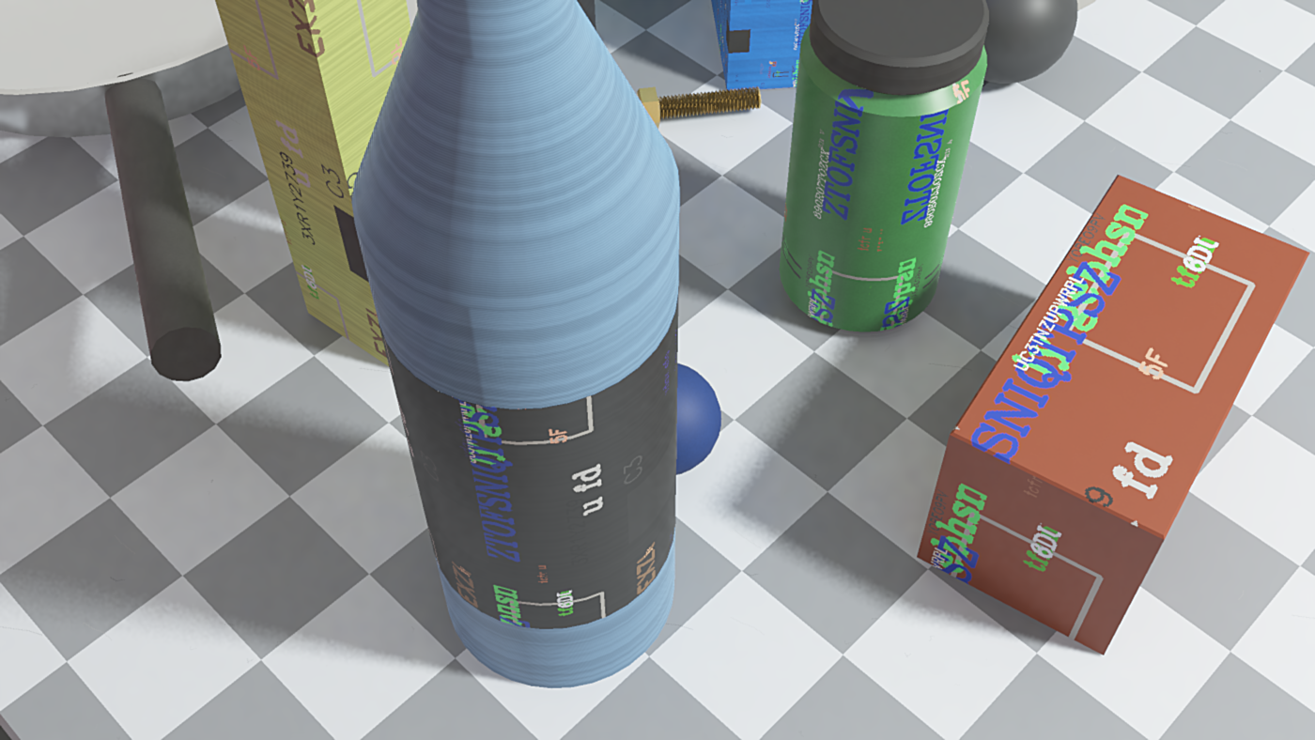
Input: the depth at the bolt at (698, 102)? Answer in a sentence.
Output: It's about 616 millimetres away.
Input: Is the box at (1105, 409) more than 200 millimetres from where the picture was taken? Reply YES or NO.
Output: YES
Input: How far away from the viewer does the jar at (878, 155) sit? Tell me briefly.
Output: Depth: 473 millimetres.
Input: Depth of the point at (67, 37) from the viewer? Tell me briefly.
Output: 652 millimetres or so.
